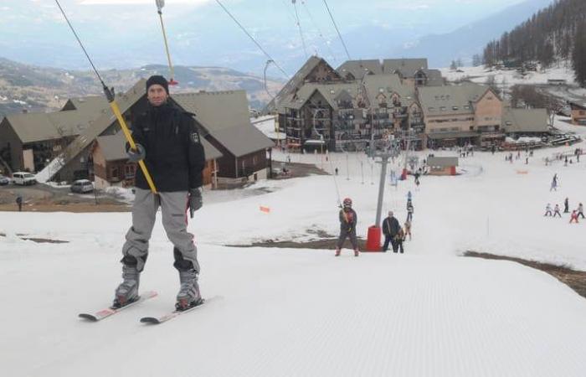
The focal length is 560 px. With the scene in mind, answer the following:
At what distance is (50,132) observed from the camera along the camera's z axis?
58812 mm

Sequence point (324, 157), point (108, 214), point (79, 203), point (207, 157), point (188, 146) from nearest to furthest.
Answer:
point (188, 146) < point (108, 214) < point (79, 203) < point (207, 157) < point (324, 157)

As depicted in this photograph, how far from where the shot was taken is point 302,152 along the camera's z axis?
72.6m

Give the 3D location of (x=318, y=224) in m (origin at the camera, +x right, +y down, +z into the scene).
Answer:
(1.19, 1.69, 26.06)

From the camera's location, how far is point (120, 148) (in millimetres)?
41844

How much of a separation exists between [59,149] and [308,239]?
4348cm

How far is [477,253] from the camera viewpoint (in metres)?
21.0

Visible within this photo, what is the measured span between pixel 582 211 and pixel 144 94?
33410mm

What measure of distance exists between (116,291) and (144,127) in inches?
66.2

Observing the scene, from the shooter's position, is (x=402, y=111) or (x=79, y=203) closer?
(x=79, y=203)

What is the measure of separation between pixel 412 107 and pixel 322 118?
42.5 ft

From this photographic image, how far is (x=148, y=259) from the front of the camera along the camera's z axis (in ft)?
30.9

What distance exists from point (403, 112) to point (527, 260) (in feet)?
190

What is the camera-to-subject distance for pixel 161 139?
561 cm

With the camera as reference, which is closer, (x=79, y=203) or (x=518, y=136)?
(x=79, y=203)

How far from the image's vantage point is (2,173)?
55.7m

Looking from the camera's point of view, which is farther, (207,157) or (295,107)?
(295,107)

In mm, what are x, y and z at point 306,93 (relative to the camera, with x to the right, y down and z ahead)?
(1838, -12642, 74562)

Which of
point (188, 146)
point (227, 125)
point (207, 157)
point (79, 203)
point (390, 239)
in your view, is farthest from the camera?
point (227, 125)

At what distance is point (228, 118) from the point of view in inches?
2004

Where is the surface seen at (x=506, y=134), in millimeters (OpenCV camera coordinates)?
(29772, -7545, 78312)

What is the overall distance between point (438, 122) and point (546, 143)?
14.6 m

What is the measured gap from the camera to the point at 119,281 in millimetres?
7016
